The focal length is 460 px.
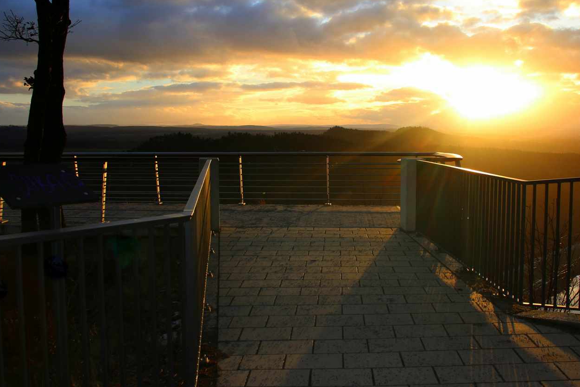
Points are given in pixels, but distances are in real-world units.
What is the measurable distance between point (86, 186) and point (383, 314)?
255cm

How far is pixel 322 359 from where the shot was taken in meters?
3.20

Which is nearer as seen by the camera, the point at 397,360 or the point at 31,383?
the point at 397,360

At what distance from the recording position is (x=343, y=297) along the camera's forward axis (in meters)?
4.35

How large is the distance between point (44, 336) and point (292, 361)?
1.61 m

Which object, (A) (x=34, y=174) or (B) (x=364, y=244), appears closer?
(A) (x=34, y=174)

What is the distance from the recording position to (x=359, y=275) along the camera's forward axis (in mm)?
4983

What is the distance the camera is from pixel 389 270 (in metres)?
5.15

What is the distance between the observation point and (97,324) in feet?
23.3

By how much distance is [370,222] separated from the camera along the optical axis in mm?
7754

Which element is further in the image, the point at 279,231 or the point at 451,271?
the point at 279,231

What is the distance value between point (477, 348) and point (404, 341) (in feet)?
1.70

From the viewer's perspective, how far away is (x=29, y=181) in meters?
2.59

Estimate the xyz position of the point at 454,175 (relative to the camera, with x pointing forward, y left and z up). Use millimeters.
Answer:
(5205, -1915, 210)

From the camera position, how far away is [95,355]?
5.24 m

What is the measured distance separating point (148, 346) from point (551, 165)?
5628 centimetres

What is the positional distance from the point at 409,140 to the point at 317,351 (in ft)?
183

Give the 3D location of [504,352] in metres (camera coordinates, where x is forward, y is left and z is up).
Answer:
(3.16, -1.50, -1.10)

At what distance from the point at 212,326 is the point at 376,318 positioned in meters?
1.37

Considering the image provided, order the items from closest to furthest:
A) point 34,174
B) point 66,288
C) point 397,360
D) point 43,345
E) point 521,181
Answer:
point 43,345 < point 34,174 < point 397,360 < point 521,181 < point 66,288

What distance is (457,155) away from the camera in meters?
6.60

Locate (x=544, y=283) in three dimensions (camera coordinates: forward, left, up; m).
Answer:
(3.49, -1.98, -0.70)

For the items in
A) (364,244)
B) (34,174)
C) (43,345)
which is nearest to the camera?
(43,345)
